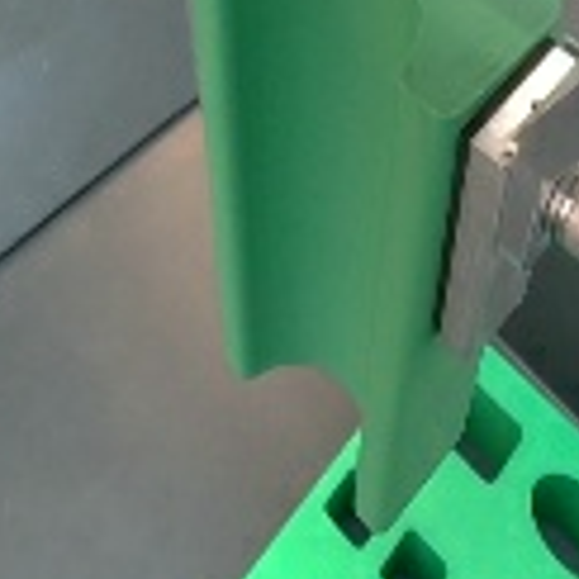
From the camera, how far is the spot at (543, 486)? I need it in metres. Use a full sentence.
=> In camera coordinates, the spot at (543, 486) has a depth of 0.404m.
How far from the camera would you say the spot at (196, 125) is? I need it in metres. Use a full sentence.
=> The spot at (196, 125) has a depth from the camera of 0.581m.
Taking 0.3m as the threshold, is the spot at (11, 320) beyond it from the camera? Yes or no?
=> Yes.
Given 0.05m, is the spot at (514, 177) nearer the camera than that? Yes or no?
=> No.
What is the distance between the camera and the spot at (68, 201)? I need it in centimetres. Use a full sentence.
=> The camera sees the spot at (68, 201) at a depth of 54.8cm.
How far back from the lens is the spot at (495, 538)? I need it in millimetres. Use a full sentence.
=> The z-distance from the camera to the spot at (495, 538) is 380mm.
